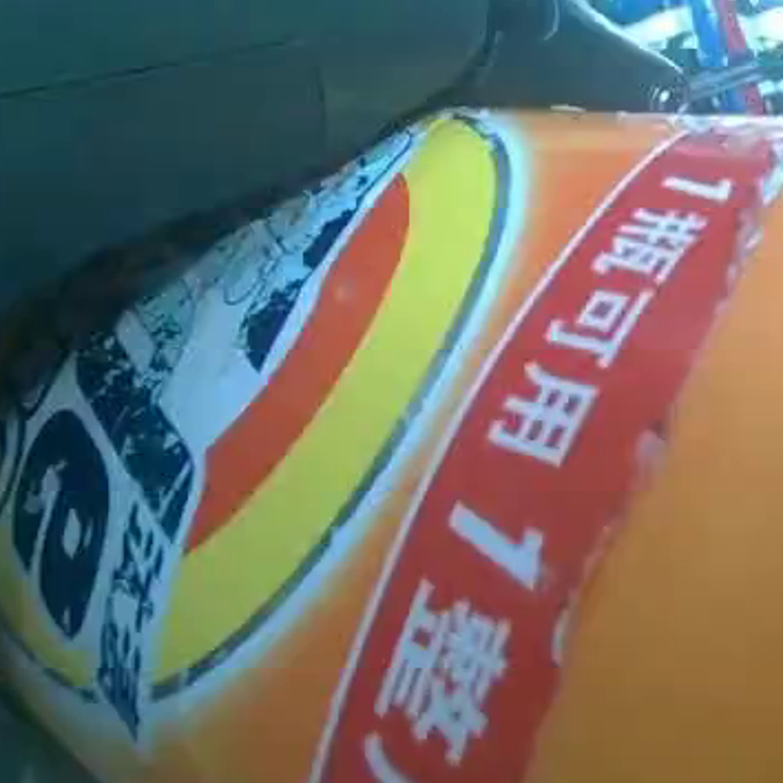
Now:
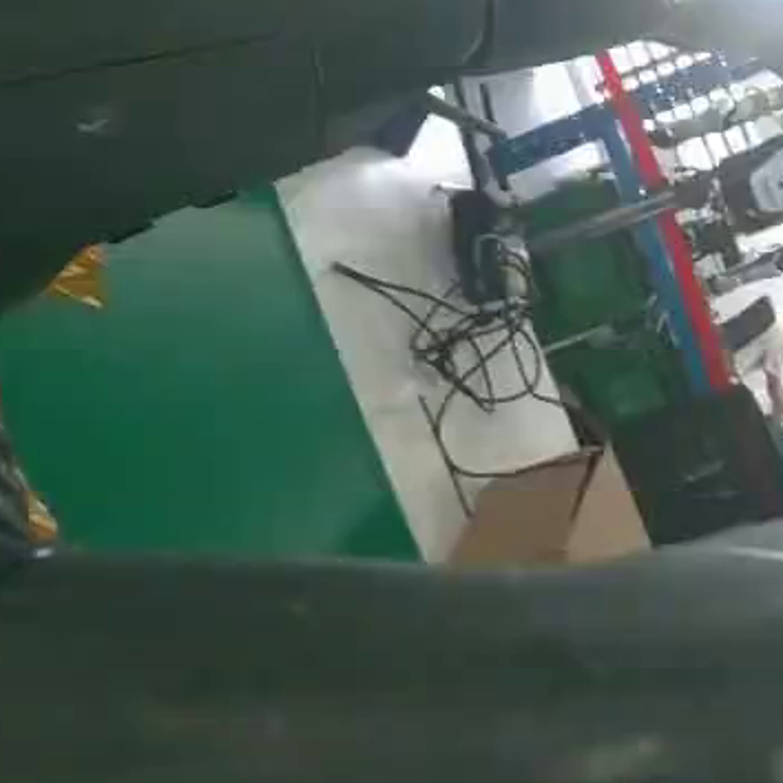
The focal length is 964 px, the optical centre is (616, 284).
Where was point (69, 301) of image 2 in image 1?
hidden
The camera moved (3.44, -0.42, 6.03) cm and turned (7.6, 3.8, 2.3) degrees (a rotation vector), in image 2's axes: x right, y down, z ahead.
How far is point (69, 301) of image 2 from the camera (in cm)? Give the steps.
Match in image 1: hidden, so can't triangulate
Depth ≈ 51.1 cm
